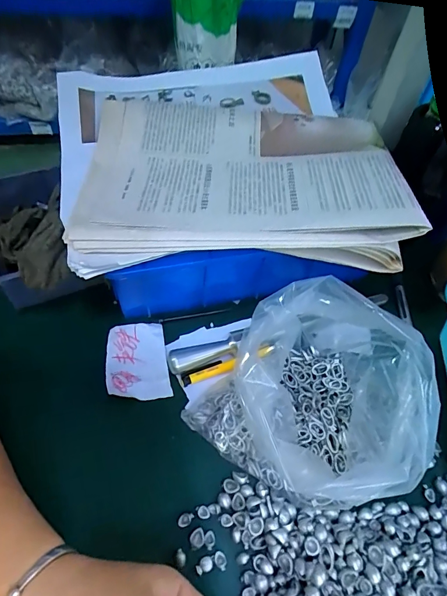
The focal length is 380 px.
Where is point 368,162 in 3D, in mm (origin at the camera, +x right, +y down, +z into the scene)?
(129, -121, 338)

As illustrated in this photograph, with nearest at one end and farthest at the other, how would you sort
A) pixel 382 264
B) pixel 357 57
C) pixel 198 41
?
1. pixel 382 264
2. pixel 198 41
3. pixel 357 57

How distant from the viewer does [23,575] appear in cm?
19.2

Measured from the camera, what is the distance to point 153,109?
383 millimetres

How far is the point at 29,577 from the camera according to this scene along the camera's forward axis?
19.2cm

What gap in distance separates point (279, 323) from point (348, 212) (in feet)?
0.340

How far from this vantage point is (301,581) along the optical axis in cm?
25.1

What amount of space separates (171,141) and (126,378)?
0.229 meters

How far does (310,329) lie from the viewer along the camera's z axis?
37.5cm

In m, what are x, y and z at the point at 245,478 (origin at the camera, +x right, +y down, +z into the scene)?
(0.017, 0.139, 0.291)

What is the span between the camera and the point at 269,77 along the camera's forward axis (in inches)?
16.47

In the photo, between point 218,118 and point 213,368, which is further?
point 218,118

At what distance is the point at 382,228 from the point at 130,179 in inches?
8.62

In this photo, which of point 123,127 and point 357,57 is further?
point 357,57

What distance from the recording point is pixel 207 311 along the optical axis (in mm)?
382

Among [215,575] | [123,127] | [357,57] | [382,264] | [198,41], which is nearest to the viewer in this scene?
[215,575]

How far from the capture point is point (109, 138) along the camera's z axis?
370 millimetres

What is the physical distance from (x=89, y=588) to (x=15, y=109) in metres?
2.871

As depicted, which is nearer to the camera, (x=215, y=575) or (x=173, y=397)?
(x=215, y=575)

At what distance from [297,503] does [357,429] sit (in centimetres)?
7.4

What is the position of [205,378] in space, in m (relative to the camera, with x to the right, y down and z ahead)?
(-0.016, 0.072, 0.338)

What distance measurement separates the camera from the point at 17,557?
7.93 inches

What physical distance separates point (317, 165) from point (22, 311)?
0.310 metres
